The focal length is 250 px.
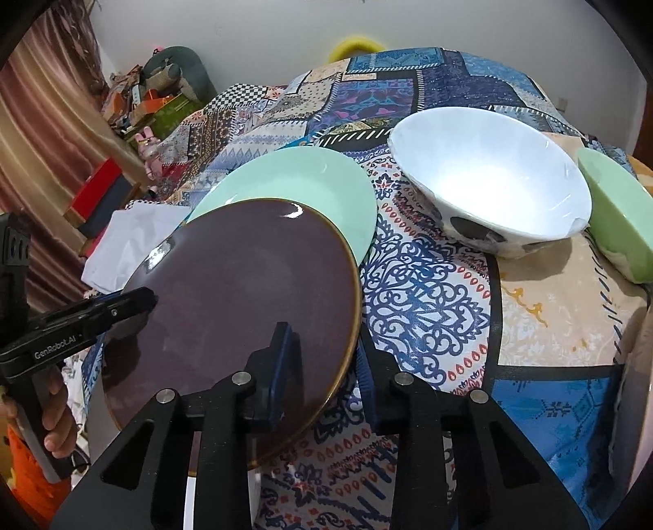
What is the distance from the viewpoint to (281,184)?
22.6cm

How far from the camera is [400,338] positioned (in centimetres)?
11.6

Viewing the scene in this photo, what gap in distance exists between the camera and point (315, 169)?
8.48 inches

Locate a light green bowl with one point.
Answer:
[620, 212]

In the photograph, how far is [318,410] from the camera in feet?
0.29

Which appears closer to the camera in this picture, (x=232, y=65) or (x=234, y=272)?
(x=234, y=272)

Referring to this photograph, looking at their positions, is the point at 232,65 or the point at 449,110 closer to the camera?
the point at 449,110

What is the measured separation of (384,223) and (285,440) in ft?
0.46

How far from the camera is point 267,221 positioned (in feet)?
0.55

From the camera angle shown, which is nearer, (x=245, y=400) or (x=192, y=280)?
(x=245, y=400)

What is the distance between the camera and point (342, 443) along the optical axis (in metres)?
0.10

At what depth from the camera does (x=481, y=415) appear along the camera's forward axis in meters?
0.05

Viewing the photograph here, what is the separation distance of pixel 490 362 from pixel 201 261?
19.7cm

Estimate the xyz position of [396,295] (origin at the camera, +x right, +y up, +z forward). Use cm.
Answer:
(4.0, -1.3, 12.8)

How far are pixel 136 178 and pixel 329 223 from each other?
164.6 cm

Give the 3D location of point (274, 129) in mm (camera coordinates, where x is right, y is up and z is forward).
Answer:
(-85, 269, 418)

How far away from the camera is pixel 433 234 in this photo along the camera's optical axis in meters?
0.15

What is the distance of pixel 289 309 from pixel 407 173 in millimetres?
95
